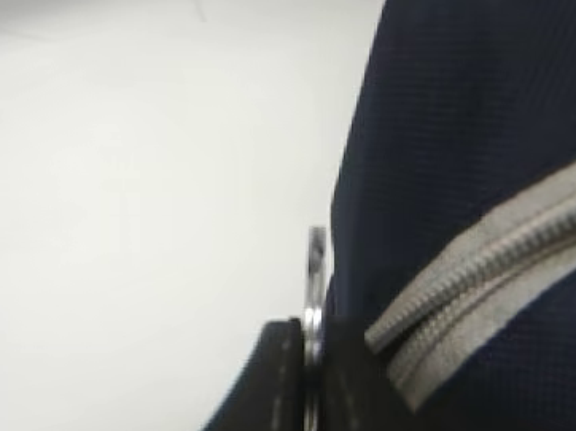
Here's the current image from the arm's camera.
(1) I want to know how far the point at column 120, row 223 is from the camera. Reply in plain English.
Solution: The camera depth at the point at column 120, row 223 is 378 mm.
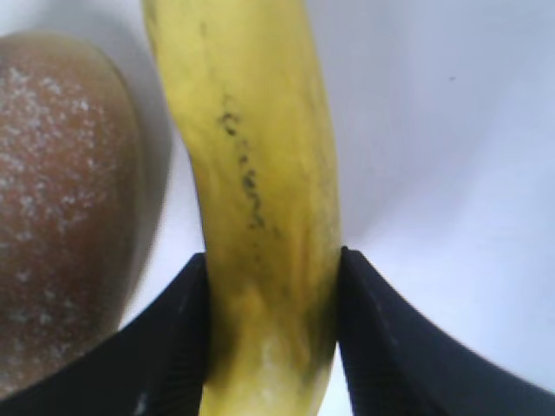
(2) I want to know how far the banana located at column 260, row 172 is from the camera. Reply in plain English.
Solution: The camera depth at the banana located at column 260, row 172 is 90 mm.
